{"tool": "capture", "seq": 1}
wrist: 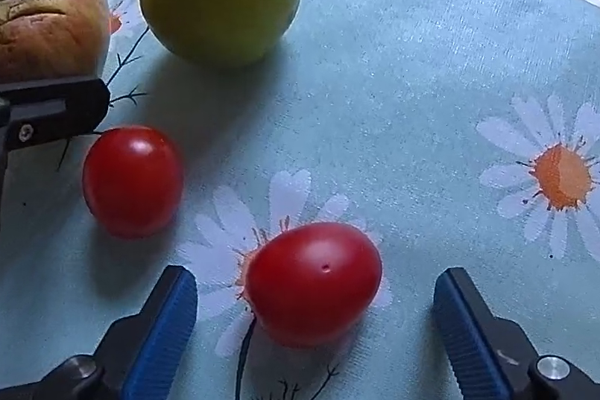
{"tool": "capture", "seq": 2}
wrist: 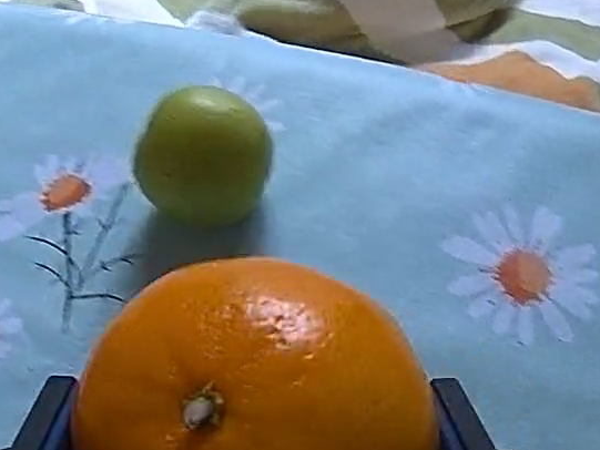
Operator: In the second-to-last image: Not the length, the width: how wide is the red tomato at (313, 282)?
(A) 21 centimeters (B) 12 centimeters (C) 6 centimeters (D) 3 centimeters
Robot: D
